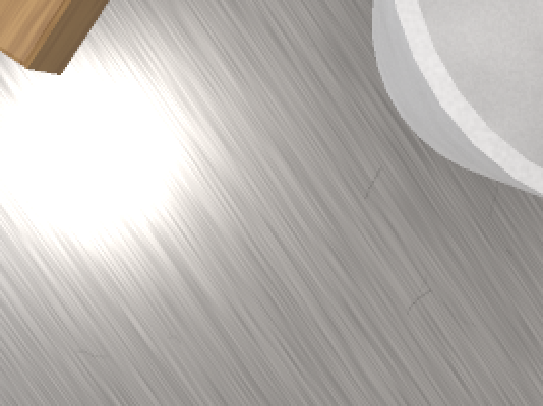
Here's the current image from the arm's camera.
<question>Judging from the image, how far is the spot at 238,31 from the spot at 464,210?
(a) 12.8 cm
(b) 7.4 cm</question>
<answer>(b)</answer>
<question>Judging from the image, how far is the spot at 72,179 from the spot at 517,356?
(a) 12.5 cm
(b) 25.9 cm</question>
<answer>(a)</answer>
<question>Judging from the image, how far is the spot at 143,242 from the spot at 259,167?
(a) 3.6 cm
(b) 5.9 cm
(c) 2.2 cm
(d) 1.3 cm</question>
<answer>(a)</answer>
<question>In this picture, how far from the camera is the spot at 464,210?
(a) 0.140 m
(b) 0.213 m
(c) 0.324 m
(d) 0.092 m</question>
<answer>(b)</answer>
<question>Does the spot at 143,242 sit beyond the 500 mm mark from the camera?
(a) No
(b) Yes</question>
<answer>(a)</answer>
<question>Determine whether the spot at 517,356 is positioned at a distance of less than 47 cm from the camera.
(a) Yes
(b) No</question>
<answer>(a)</answer>
